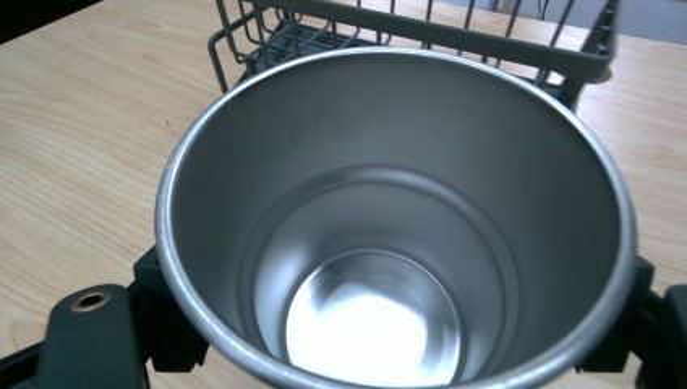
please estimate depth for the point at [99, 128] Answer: Approximately 0.283 metres.
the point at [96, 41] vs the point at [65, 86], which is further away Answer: The point at [96, 41].
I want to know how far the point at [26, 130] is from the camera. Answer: Approximately 0.286 metres.
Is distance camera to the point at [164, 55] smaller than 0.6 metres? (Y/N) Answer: Y.
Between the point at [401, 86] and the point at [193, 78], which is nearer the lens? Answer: The point at [401, 86].
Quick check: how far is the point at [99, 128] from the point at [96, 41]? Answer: Approximately 0.167 metres.
